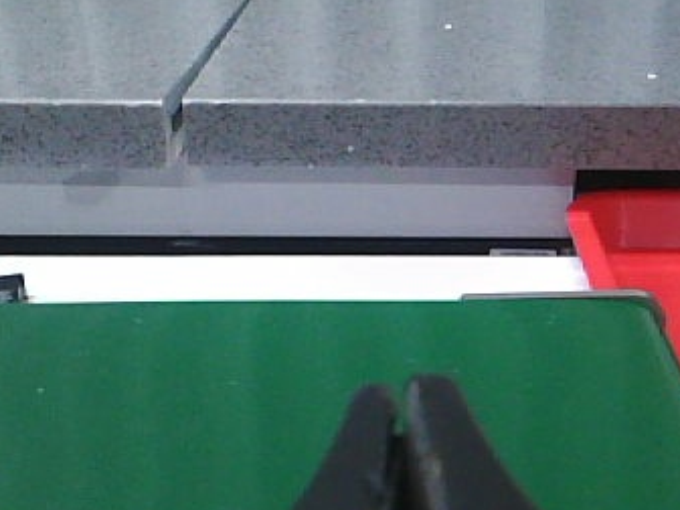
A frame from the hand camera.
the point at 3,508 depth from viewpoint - 29.7 centimetres
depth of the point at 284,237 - 58.4 centimetres
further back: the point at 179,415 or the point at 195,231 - the point at 195,231
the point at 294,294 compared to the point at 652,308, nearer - the point at 652,308
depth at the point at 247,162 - 54.3 centimetres
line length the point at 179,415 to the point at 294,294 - 21.1 centimetres
